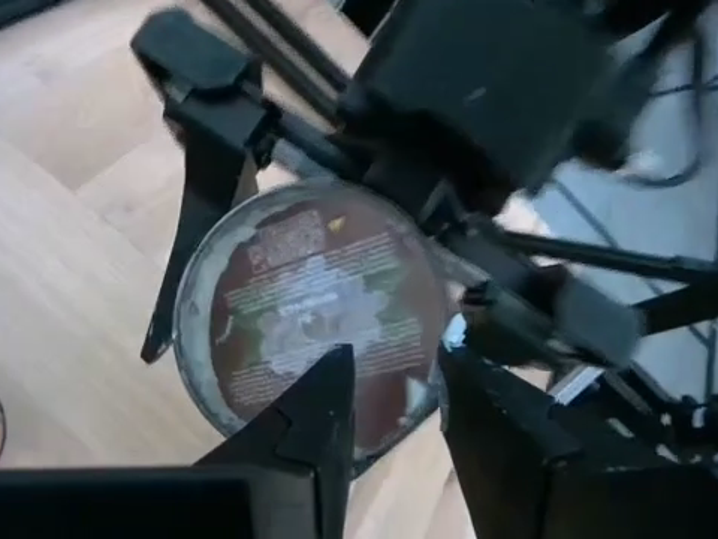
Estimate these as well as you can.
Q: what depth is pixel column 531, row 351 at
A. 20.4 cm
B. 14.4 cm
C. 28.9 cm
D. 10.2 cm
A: B
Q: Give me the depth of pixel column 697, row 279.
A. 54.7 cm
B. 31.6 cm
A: A
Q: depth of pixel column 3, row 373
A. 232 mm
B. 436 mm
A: A
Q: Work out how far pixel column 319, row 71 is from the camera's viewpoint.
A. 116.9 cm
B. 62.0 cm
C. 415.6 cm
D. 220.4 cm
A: B
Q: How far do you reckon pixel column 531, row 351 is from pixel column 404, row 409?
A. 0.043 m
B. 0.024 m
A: A
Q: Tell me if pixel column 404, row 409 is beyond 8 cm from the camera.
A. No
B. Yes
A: B
